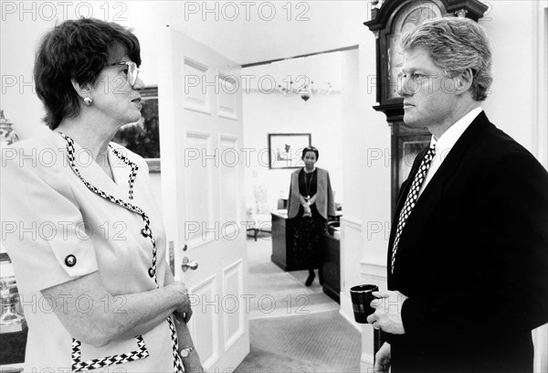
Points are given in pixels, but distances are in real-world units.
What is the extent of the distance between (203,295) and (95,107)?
158 cm

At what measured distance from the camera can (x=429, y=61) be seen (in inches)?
53.9

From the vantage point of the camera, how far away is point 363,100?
304cm

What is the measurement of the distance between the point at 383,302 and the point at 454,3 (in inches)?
62.0

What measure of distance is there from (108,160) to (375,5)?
1.88 m

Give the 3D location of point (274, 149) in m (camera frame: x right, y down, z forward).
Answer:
(0.01, -0.81, 10.12)

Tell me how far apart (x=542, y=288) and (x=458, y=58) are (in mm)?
655

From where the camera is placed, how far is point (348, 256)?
4254 millimetres

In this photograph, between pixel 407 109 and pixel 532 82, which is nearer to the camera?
pixel 407 109

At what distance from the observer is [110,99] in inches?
51.0

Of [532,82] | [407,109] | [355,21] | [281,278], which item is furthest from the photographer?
[281,278]

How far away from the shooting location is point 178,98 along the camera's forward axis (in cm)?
231

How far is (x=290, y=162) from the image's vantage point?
422 inches

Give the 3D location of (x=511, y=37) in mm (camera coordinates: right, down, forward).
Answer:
(1214, -757, 2367)

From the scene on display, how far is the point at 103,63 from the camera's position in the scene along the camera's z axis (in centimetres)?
128

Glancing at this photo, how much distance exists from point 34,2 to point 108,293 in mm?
2987

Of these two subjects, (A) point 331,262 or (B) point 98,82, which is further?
(A) point 331,262

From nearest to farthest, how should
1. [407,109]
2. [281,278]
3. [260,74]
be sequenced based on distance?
1. [407,109]
2. [281,278]
3. [260,74]

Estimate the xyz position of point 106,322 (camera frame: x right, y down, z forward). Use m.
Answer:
(-0.40, 0.32, 1.10)

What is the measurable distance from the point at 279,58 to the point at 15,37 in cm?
186

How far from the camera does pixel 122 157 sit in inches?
56.3

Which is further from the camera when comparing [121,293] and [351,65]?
[351,65]

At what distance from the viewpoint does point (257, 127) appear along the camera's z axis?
32.5 ft
